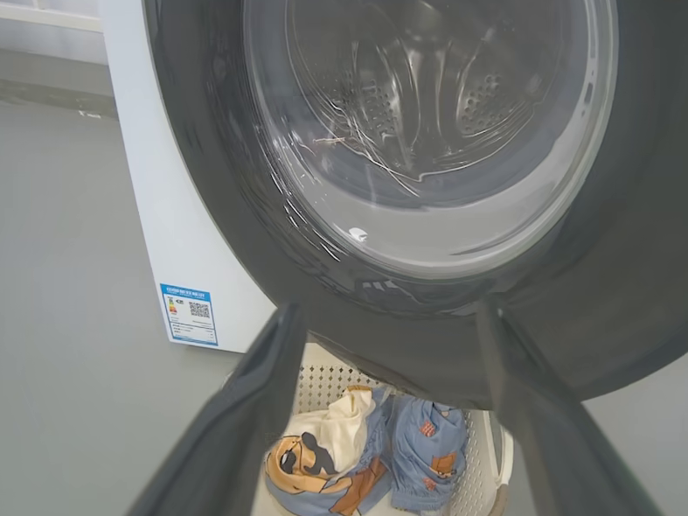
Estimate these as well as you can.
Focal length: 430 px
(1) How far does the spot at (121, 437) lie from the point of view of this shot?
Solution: The depth is 0.559 m.
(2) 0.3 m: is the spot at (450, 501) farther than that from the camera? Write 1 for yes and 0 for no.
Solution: 1
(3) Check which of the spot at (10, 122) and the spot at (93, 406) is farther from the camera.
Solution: Probably the spot at (10, 122).
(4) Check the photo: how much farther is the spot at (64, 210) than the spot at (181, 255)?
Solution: The spot at (64, 210) is farther by 0.371 m.
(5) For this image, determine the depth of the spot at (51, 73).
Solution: Its depth is about 1.256 m.
